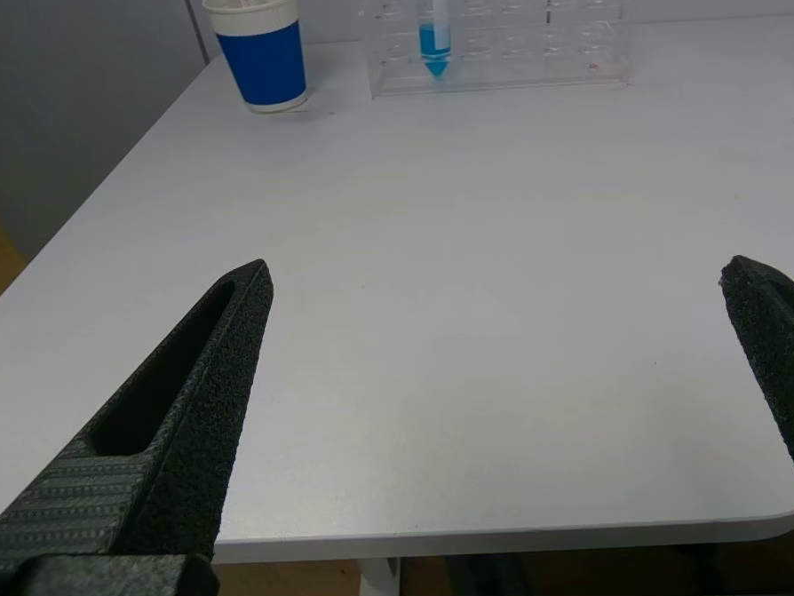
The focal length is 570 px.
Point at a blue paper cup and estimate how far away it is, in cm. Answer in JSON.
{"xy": [257, 28], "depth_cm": 46.9}
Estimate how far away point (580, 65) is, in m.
0.544
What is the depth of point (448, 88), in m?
0.535
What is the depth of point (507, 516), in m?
0.221
